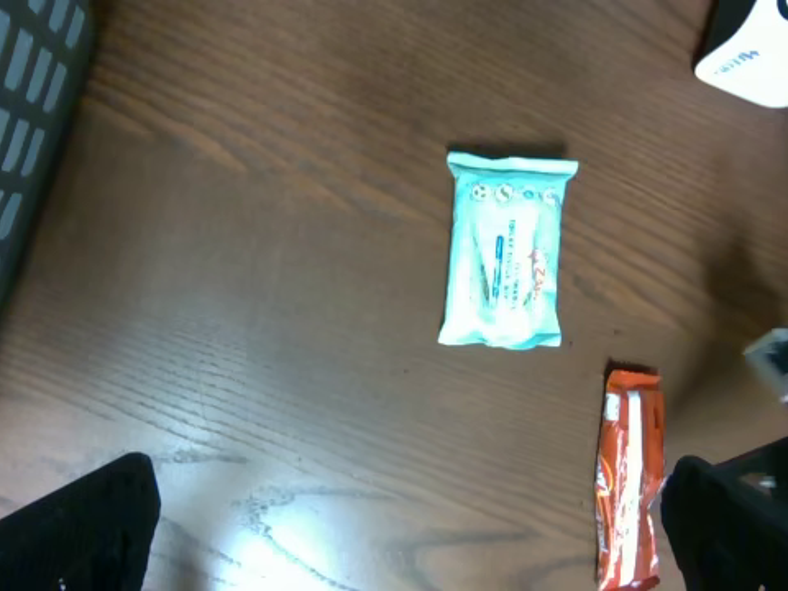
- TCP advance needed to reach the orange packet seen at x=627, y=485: 9.2 in
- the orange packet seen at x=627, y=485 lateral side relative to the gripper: right
